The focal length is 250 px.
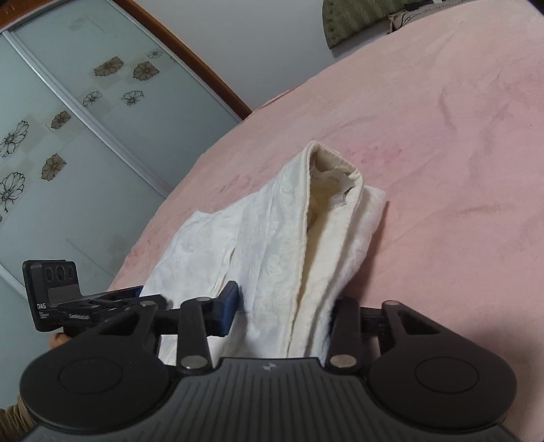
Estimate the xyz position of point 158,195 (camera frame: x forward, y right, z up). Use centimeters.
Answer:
(114.9, -54.8, 17.1)

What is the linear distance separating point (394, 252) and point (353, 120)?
0.727 feet

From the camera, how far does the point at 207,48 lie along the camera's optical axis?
53.11 inches

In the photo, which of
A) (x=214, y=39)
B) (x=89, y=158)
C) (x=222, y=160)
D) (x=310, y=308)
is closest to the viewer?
(x=310, y=308)

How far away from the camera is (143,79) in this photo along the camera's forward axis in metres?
1.190

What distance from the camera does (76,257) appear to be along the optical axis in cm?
83.1

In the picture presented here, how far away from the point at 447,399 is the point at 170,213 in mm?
705

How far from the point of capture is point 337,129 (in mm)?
307

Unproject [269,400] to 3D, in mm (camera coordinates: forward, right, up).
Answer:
(46, 0, -37)

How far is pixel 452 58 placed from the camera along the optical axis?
0.214 meters

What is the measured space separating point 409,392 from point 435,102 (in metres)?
0.265

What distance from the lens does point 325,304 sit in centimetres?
10.2

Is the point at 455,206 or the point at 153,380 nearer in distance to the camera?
the point at 153,380

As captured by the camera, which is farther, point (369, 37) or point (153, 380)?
point (369, 37)

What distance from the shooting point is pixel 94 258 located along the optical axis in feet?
2.906

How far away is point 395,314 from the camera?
0.080 m

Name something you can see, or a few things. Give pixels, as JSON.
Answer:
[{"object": "pants", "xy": [272, 238]}]

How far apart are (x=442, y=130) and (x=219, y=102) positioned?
169.8cm
